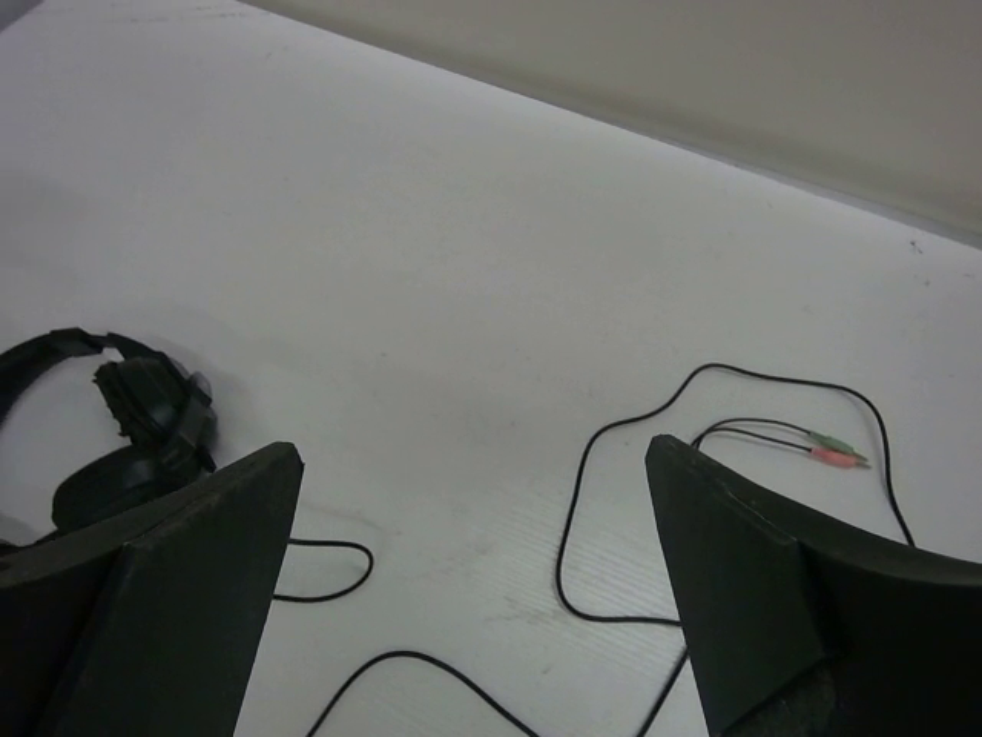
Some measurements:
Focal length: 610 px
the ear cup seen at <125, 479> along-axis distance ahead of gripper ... 11.1 centimeters
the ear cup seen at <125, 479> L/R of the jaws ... left
